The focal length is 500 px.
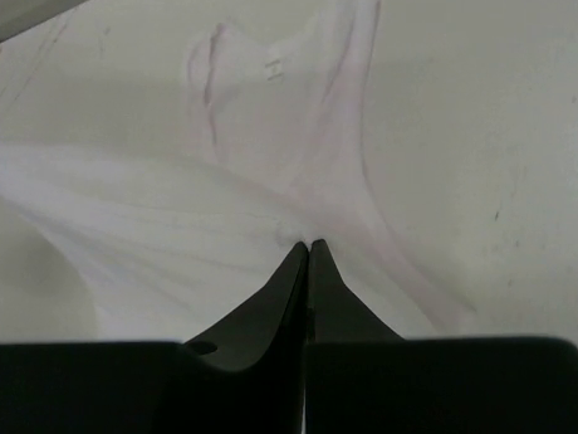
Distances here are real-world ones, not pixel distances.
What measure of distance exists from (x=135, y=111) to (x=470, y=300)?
36.4 centimetres

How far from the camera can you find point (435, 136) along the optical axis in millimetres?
314

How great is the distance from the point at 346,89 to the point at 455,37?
0.279 feet

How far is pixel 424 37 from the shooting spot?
32.1 cm

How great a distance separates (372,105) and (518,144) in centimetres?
10.4

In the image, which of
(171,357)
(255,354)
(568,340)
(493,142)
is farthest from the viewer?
(493,142)

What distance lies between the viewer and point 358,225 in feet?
1.130

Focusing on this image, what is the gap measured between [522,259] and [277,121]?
0.209 metres

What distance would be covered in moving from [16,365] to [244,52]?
40.9 centimetres

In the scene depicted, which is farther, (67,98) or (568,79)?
(67,98)

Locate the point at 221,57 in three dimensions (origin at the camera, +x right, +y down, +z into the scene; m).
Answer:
(-0.059, -0.140, 0.430)

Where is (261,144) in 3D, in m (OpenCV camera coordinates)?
(-0.021, -0.059, 0.399)

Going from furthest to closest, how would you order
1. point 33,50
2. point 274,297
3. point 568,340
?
point 33,50 → point 568,340 → point 274,297

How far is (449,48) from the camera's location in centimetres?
31.1

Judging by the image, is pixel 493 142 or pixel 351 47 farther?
pixel 351 47

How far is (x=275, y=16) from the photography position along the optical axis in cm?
39.7

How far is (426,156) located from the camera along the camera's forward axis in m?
0.317

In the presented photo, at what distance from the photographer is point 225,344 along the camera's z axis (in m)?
0.079

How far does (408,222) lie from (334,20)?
16.3 cm

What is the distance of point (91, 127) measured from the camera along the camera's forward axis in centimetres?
53.7

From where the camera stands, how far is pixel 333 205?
35.7cm

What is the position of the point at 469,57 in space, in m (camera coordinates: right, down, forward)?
(0.115, -0.102, 0.303)

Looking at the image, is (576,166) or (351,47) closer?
(576,166)
